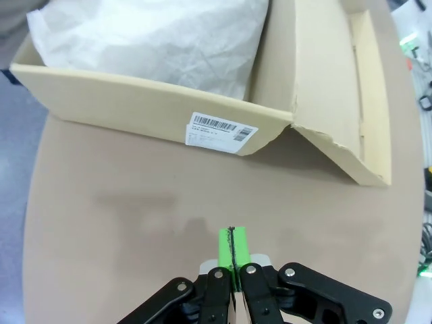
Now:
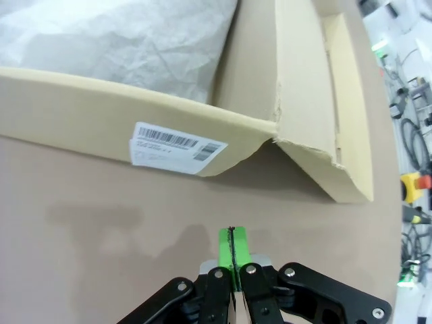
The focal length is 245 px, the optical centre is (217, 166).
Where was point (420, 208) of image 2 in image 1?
out of view
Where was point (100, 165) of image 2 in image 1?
[157, 147]
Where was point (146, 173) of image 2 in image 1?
[194, 153]
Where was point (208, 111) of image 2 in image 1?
[243, 104]
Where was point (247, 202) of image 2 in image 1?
[278, 179]
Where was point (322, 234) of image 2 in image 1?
[344, 213]
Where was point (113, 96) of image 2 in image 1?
[177, 95]
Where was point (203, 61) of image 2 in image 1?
[240, 62]
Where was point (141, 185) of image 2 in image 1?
[190, 163]
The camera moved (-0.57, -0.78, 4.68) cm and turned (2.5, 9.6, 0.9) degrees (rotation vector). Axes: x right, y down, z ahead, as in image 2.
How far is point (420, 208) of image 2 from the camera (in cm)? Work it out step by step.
Match in image 1: out of view, so can't triangulate
Estimated depth ≈ 53.4 cm
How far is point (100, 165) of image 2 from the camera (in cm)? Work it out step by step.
Match in image 1: (157, 147)
Lens distortion: too large to triangulate
Estimated depth ≈ 19.2 cm
